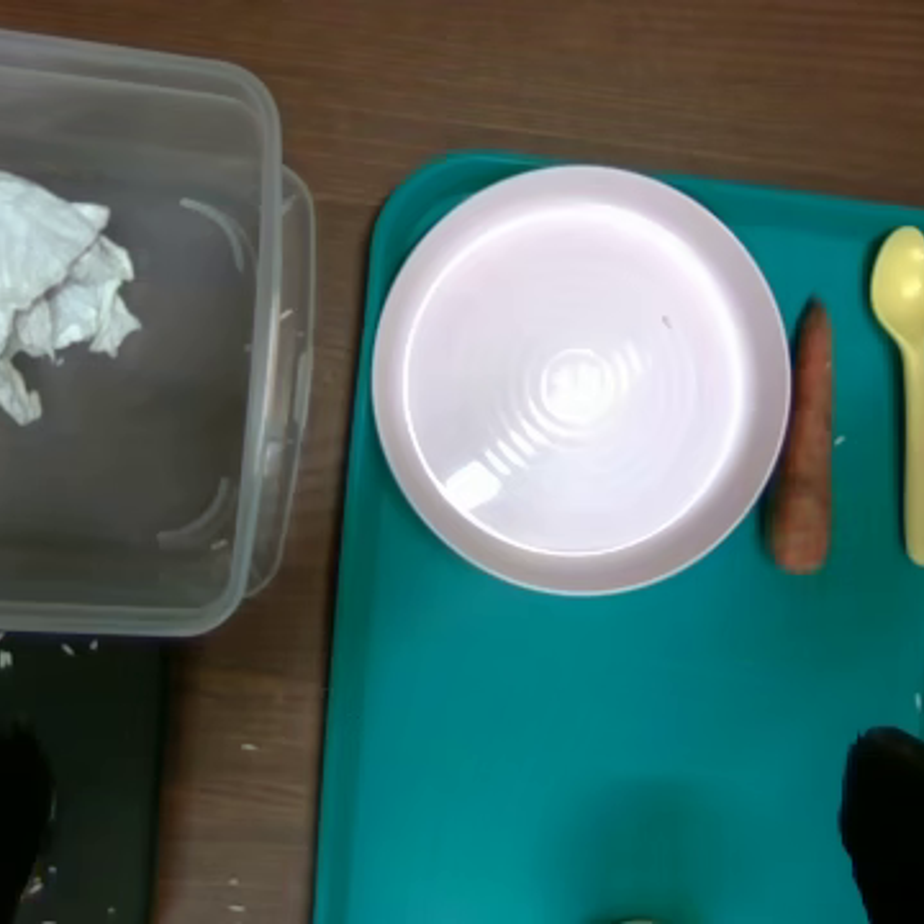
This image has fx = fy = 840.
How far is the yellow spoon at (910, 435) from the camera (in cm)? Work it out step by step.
Real size ≈ 15.8 cm
Endpoints: (899, 229), (917, 563)
Apparent size = √((917 − 899)² + (563 − 229)²) = 334 px
Depth = focal length × real size ÷ apparent size = 840 × 15.8 ÷ 334 = 39.7 cm
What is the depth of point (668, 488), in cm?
38.7
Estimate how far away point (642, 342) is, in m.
0.384
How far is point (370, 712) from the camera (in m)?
0.374
